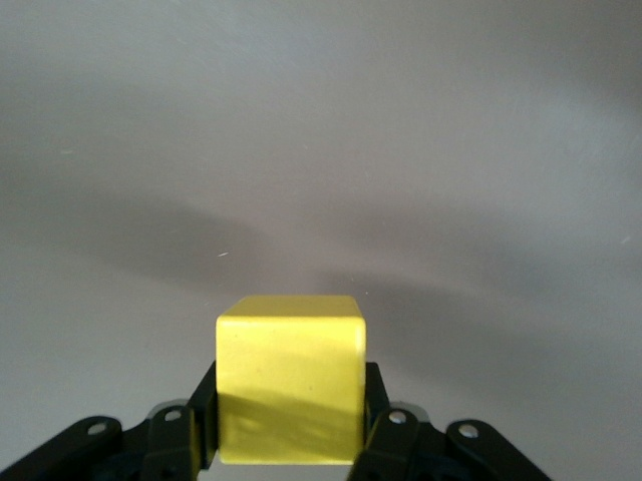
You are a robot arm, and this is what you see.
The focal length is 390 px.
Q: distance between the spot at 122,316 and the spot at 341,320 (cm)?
Approximately 24.0 centimeters.
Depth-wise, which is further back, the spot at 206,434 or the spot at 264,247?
The spot at 264,247.
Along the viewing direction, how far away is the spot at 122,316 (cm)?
Approximately 31.0 centimeters.
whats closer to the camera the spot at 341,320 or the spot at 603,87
The spot at 341,320.
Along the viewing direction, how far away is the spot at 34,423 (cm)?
Approximately 35.0 centimeters.
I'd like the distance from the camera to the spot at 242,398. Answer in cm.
Approximately 13.7 centimeters.
